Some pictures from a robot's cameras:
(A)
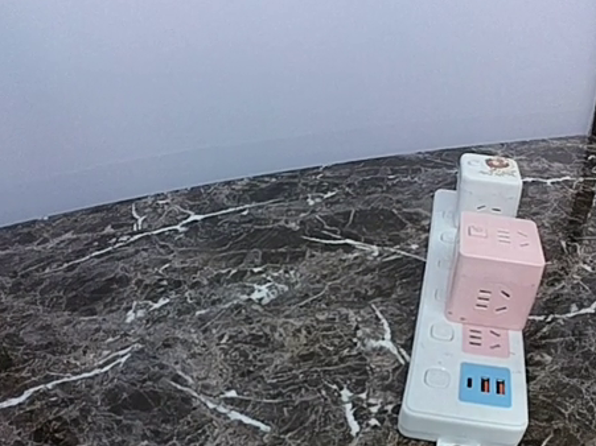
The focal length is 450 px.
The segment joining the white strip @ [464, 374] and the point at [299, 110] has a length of 44.3 cm.
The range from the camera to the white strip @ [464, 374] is 26.1 cm.
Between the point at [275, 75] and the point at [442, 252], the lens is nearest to the point at [442, 252].
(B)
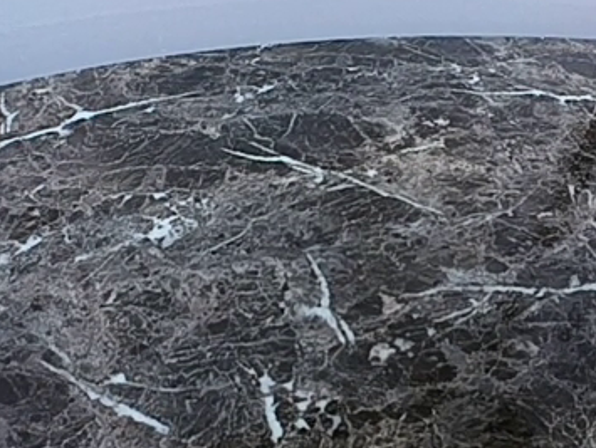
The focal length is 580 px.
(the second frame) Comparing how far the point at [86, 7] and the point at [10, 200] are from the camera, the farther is the point at [86, 7].
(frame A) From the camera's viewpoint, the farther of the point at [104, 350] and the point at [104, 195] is the point at [104, 195].
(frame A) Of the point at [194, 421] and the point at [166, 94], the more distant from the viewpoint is the point at [166, 94].
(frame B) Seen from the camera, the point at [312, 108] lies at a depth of 48.9 cm.
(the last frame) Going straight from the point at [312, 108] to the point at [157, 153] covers 14.1 cm.
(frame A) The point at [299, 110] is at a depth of 61.2 cm.
